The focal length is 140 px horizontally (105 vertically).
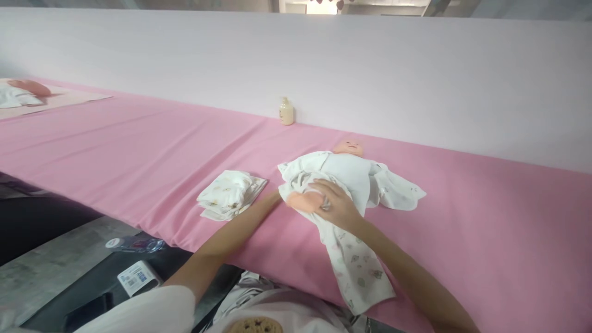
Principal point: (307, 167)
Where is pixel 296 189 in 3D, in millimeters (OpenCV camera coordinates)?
(-26, 71, 353)

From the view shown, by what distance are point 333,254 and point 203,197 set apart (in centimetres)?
35.4

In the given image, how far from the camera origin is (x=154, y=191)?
435 mm

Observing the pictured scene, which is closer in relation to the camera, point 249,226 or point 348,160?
point 249,226

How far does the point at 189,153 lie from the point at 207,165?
0.14 metres

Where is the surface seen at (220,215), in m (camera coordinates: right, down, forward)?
(-0.221, 0.161, 0.369)

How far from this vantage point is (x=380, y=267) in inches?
12.26

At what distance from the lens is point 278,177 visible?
0.50 m

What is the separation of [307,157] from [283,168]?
10.1 cm

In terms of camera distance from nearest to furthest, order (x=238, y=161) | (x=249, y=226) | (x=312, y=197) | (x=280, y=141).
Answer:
(x=312, y=197) < (x=249, y=226) < (x=238, y=161) < (x=280, y=141)

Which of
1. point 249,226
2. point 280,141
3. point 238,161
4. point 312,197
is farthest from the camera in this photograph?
point 280,141

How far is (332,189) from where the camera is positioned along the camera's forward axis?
281 mm

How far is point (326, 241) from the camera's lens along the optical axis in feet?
0.95

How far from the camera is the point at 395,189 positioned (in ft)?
1.48

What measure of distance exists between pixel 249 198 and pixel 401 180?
1.556 ft

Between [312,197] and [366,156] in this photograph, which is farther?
[366,156]

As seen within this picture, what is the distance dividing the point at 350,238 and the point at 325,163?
27.6 centimetres

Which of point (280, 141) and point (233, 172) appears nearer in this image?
point (233, 172)

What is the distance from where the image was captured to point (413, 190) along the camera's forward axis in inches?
18.13

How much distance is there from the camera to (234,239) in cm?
29.8

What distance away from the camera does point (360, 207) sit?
373mm

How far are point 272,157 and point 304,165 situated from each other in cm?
15.4

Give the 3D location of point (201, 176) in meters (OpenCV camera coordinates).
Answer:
(-0.347, 0.041, 0.471)
